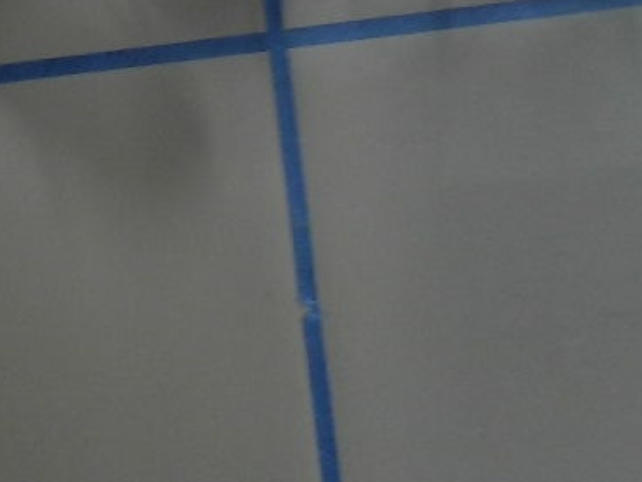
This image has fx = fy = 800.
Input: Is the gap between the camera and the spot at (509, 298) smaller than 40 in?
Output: Yep.
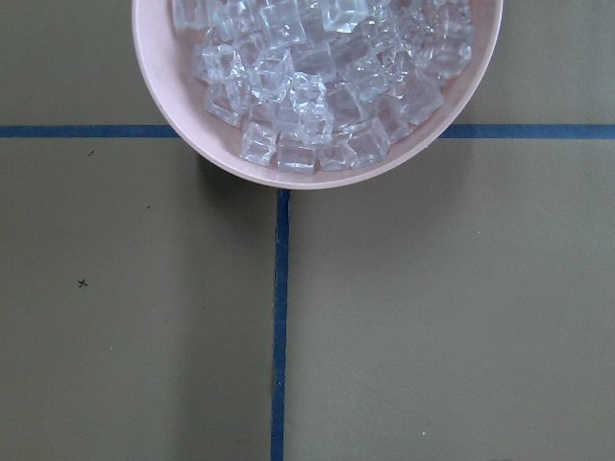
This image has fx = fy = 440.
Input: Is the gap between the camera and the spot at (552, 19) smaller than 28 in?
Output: Yep.
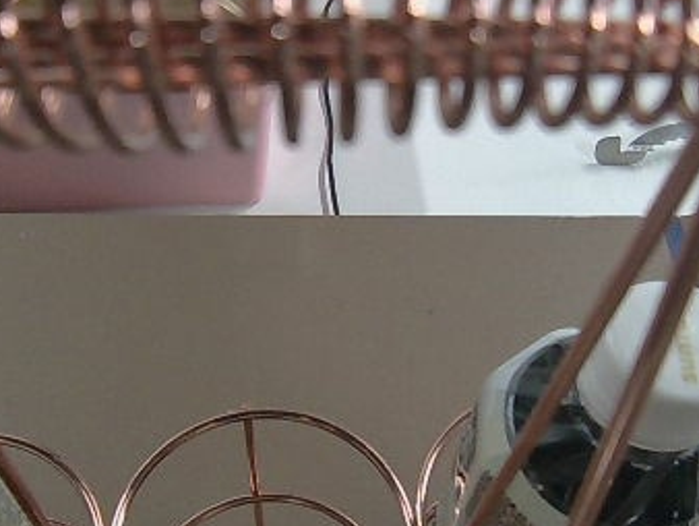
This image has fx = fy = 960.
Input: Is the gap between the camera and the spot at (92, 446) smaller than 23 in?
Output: Yep.
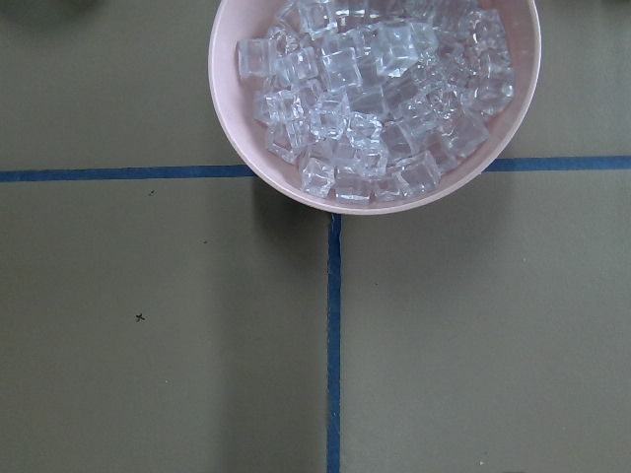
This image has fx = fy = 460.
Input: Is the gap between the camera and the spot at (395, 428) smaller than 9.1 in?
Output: Nope.
